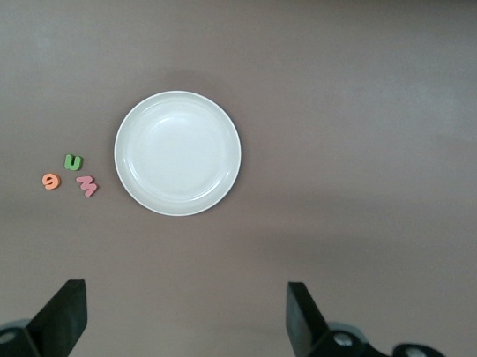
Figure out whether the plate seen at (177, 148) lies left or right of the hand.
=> left
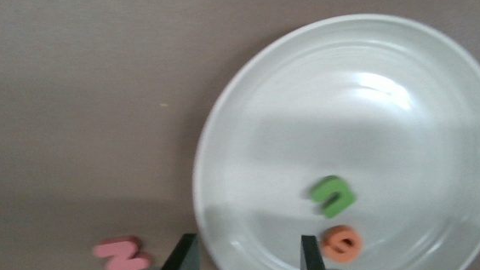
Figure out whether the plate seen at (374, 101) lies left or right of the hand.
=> right
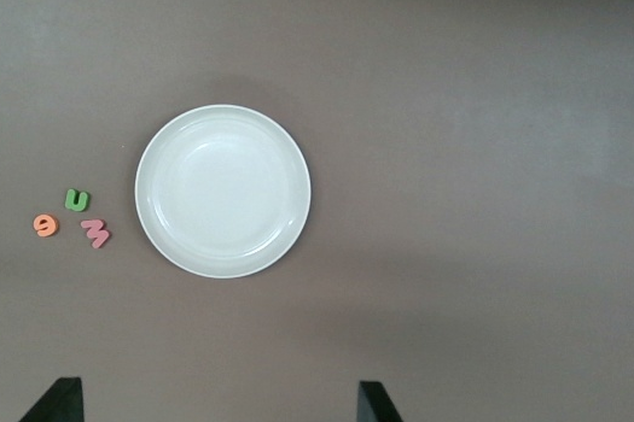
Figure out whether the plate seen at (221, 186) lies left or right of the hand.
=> left
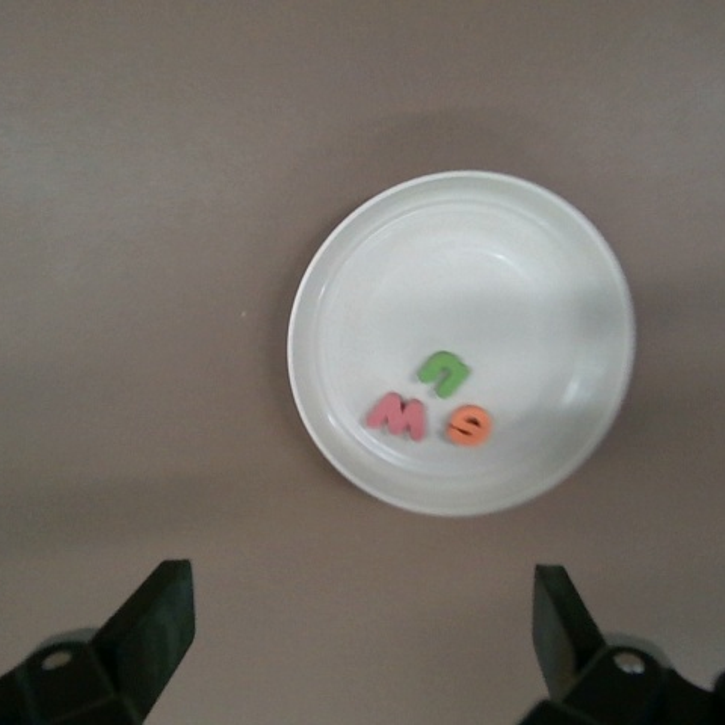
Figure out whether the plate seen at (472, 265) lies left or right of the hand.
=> right
